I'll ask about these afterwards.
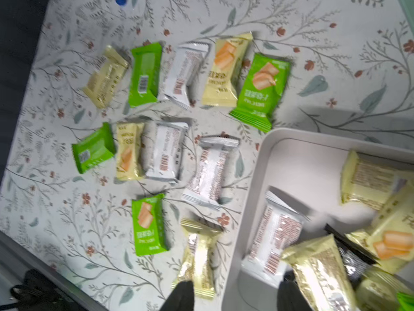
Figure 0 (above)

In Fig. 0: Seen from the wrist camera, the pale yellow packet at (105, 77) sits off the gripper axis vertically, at 51 mm up.
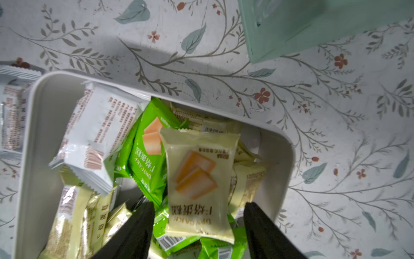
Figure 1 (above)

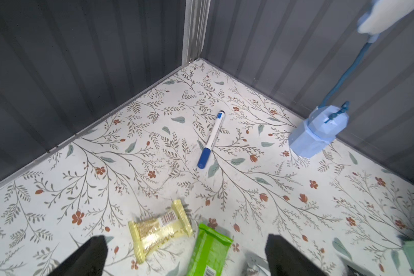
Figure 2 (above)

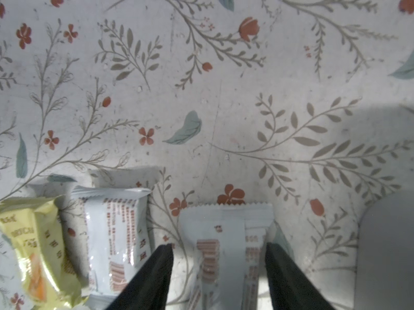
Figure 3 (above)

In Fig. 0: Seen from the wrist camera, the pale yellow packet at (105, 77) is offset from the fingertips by 214 mm left.
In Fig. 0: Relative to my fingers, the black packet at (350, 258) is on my right.
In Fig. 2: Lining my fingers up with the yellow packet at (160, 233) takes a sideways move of 33 mm left.
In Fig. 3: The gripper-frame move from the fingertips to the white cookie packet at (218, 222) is 1 mm right, 12 mm up and 9 mm forward.
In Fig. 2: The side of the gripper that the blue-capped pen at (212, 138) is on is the right.
